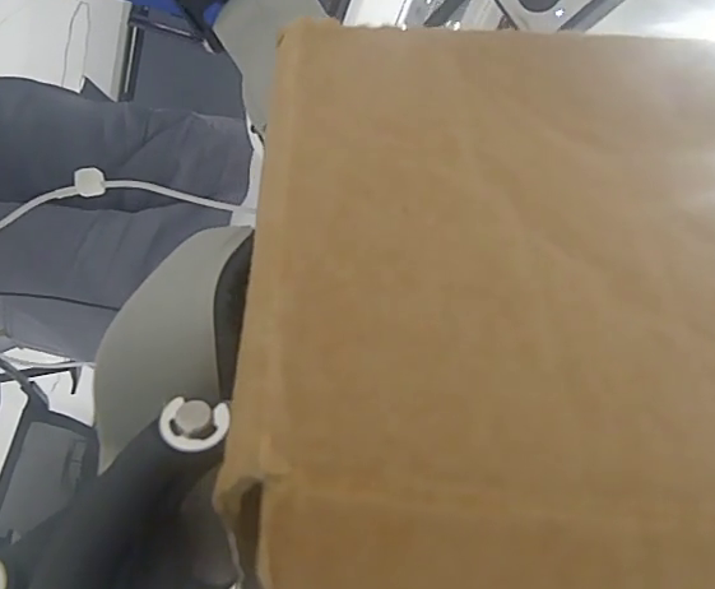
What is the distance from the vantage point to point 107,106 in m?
0.904

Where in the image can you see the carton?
(628, 449)

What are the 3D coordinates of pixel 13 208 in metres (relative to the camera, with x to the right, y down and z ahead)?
(-0.458, -0.115, 0.759)

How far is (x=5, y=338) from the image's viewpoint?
0.735 m

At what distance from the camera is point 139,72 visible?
4.359m

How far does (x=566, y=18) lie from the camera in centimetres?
23.0

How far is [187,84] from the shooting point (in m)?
4.462

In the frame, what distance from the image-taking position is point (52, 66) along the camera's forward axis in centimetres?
279.9

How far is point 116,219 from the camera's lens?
2.644ft

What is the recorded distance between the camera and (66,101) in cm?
88.9
